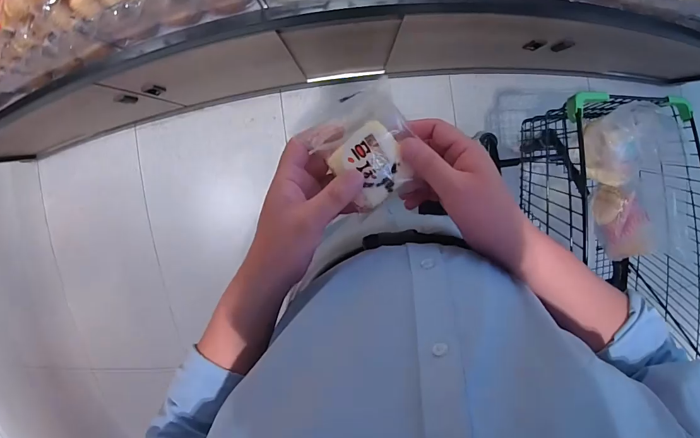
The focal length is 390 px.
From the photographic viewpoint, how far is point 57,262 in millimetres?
1403

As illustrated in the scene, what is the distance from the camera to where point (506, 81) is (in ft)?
4.17

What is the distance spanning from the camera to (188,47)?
2.657ft

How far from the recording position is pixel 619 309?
0.972ft

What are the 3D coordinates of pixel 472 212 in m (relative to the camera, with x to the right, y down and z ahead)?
(0.104, -0.006, 0.321)

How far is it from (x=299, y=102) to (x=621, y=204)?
1.08 meters

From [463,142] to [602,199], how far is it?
75.0cm

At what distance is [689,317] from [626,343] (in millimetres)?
754

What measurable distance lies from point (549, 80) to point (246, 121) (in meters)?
1.13

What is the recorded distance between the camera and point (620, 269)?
1.01 meters

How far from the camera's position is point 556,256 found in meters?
0.31

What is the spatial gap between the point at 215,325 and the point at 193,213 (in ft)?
3.78

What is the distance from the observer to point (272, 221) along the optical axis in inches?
12.91

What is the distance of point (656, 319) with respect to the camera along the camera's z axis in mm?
282

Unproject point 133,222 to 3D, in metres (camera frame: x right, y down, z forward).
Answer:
(-0.861, -0.001, 1.378)

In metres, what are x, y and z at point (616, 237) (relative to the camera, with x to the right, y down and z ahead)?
(0.696, 0.034, 0.845)

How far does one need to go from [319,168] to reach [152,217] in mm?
1243

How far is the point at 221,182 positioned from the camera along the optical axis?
139.3 cm
